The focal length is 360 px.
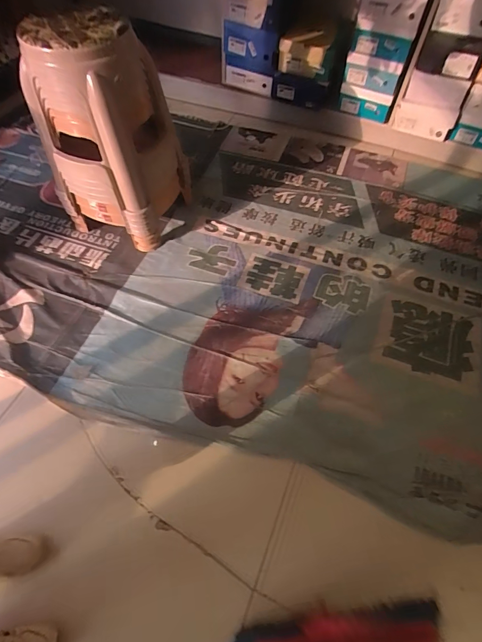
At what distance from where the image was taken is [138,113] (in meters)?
1.127

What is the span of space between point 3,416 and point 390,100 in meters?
1.884

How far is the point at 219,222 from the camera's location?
58.06 inches

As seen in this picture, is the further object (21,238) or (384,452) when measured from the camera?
(21,238)

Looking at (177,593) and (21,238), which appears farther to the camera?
(21,238)

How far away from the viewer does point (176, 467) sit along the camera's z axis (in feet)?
3.143

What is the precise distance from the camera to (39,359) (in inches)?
45.79

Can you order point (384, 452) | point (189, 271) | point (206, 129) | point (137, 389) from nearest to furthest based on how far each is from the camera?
point (384, 452) → point (137, 389) → point (189, 271) → point (206, 129)

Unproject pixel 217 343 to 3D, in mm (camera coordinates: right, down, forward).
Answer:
(-74, 73, 1158)

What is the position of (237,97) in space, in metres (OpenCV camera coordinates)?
(-0.014, -1.148, 1.919)

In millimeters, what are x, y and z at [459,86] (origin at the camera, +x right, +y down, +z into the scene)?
(852, -909, 1411)

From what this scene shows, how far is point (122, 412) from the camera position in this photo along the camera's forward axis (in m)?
1.053

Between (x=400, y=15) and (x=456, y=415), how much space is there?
141.4 centimetres

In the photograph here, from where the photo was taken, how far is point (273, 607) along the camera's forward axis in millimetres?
783

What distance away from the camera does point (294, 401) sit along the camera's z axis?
3.442 ft

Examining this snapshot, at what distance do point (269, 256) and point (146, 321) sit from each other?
20.15 inches

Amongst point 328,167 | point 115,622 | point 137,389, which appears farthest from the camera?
point 328,167

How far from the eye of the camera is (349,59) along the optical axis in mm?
1517

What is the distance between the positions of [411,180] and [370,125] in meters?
0.330

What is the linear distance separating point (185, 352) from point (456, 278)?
3.310 feet

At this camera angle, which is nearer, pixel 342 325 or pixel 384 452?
pixel 384 452

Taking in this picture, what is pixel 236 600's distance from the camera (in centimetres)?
78.6

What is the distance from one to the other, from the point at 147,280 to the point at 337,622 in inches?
43.45
